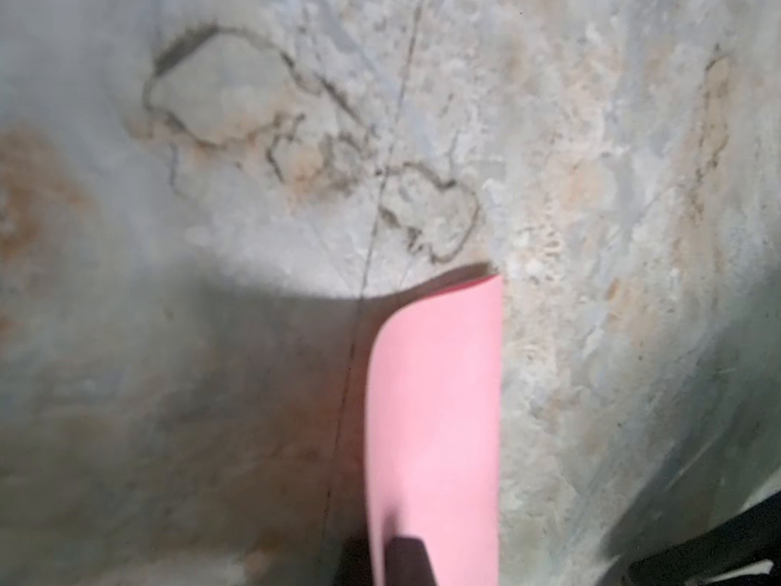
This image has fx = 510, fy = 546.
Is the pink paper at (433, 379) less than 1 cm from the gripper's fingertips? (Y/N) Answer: N
